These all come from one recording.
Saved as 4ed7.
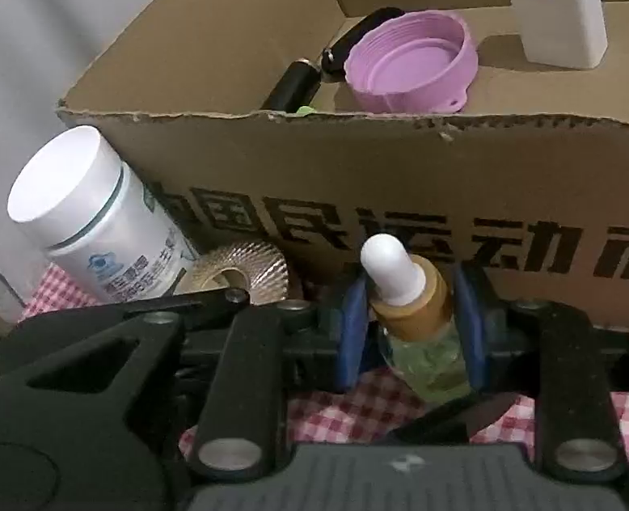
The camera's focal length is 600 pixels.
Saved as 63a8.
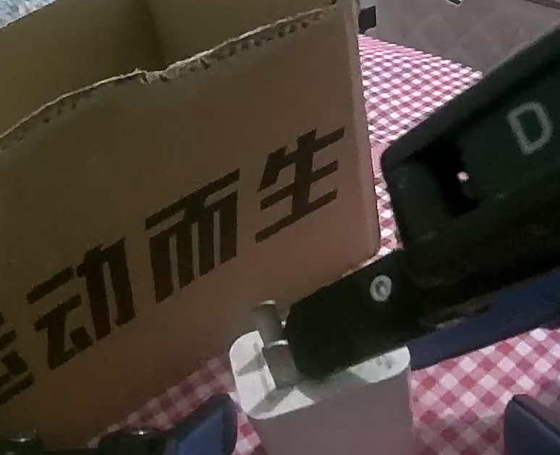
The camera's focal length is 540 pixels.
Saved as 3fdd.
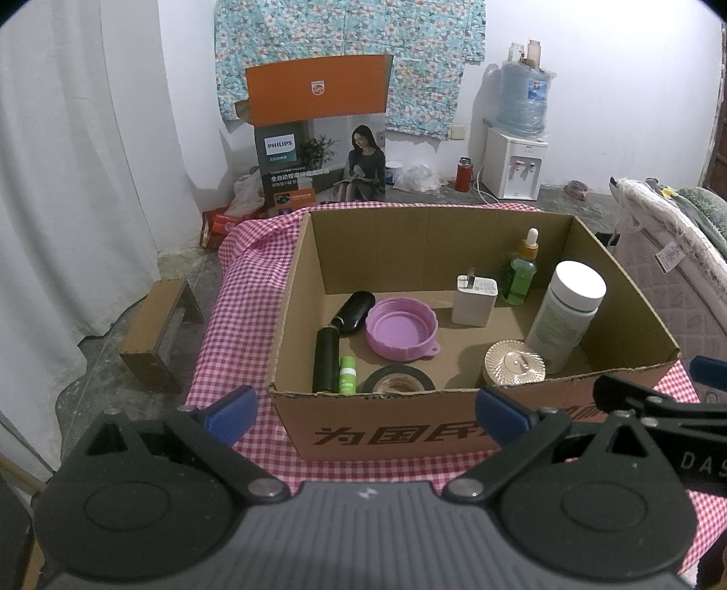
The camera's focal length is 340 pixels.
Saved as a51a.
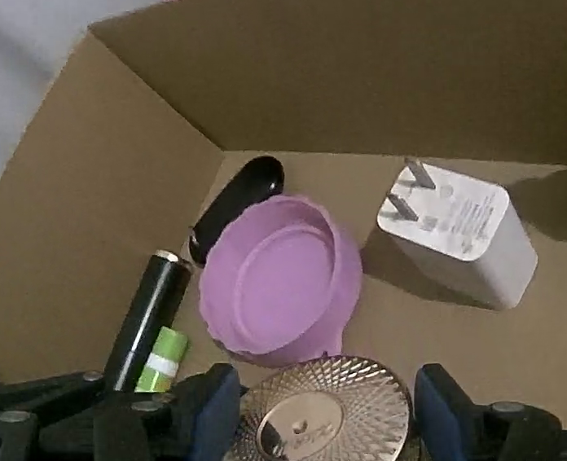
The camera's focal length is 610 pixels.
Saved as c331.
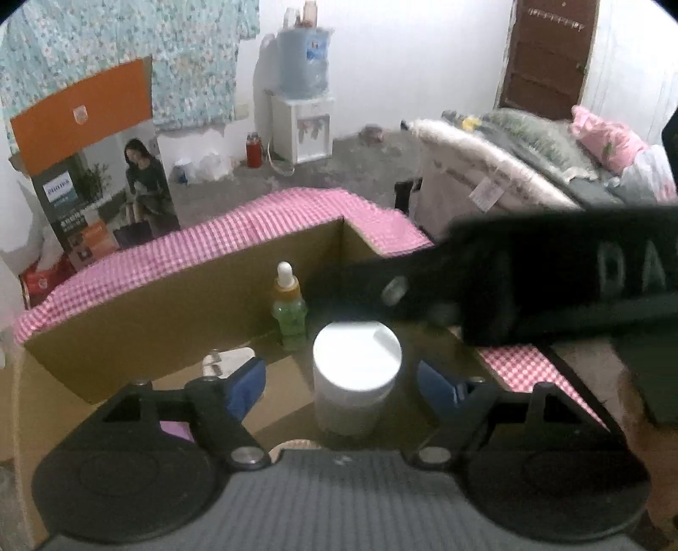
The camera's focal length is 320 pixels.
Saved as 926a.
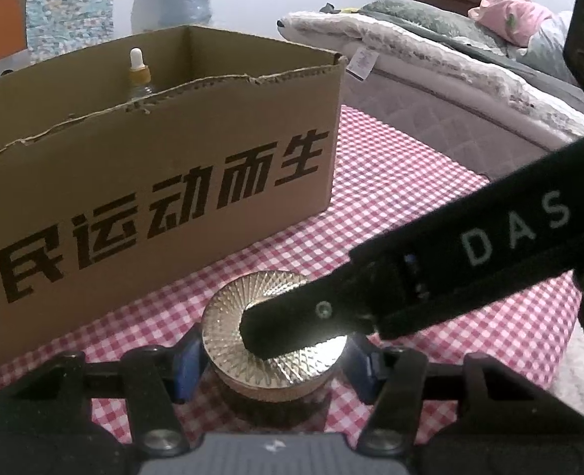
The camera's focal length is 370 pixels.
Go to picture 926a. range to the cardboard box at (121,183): 15.7 cm
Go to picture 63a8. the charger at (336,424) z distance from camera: 12.6 cm
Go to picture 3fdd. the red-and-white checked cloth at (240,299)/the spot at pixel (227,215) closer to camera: the red-and-white checked cloth at (240,299)
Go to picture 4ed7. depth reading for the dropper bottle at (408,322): 14.2 cm
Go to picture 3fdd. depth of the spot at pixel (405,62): 135.9 cm
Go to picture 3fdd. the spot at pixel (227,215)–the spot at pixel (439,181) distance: 106.9 cm
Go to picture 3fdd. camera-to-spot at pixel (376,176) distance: 117.4 cm
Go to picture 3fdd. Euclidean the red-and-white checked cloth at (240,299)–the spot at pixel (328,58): 87.5 cm
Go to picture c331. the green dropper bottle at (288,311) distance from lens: 27.4 cm
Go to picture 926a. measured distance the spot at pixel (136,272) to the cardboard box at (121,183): 5.6 cm
